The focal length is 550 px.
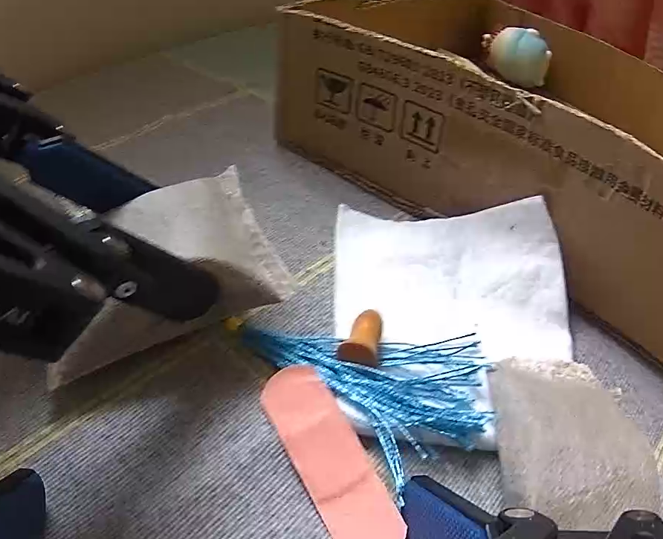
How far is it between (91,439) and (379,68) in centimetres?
19.0

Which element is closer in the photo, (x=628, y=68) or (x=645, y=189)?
(x=645, y=189)

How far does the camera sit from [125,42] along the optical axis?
392mm

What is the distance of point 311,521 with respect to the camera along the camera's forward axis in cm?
14.2

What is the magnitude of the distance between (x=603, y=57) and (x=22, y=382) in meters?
0.435

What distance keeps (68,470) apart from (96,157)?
10.0cm

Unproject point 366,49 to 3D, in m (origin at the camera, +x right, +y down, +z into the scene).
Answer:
(0.018, -0.098, 0.234)

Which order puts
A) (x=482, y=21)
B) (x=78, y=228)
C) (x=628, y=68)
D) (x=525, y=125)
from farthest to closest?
(x=482, y=21), (x=628, y=68), (x=525, y=125), (x=78, y=228)

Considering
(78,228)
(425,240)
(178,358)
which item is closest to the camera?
(78,228)

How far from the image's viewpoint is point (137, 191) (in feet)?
0.592

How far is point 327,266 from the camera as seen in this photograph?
0.227 m

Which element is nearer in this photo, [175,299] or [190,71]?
[175,299]

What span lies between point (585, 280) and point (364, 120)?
12.2 cm

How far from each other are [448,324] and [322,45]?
139 millimetres

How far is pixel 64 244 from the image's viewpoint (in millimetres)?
106

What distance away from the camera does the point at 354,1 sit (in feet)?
0.954

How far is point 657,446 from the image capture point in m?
0.180

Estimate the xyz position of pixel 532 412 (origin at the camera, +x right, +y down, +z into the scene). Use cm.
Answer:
(6.4, 4.2, 16.1)

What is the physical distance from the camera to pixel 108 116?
12.20 inches

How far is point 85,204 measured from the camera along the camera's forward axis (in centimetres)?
17.3

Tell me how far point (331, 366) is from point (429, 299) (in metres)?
0.056

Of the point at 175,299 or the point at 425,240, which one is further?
the point at 425,240

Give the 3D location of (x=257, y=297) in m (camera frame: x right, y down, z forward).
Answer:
(-0.023, 0.009, 0.173)
